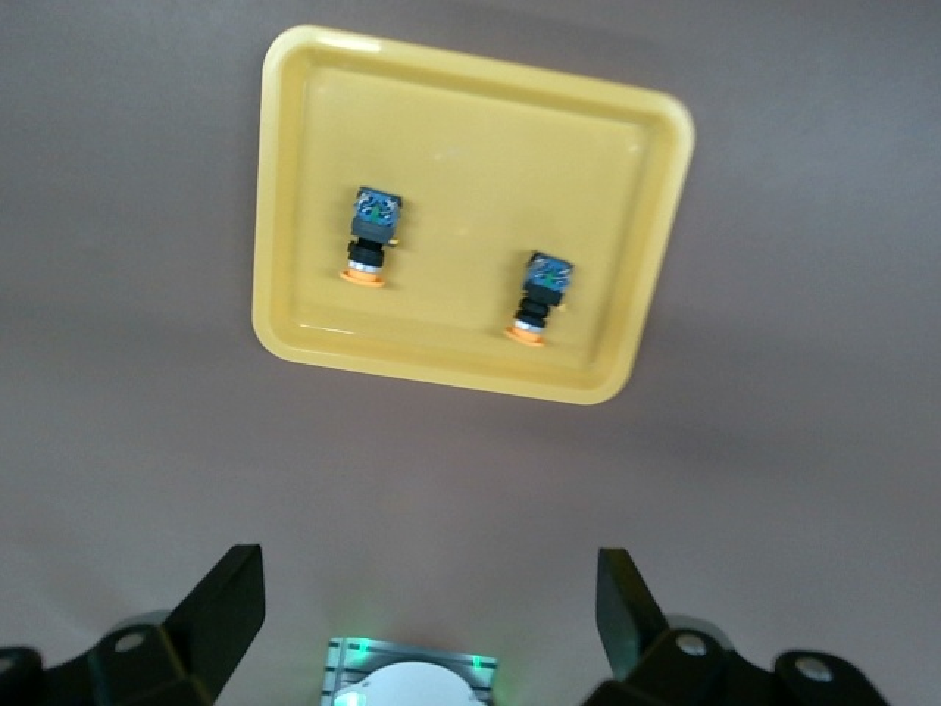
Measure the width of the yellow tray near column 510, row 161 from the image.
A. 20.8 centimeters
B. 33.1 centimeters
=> B. 33.1 centimeters
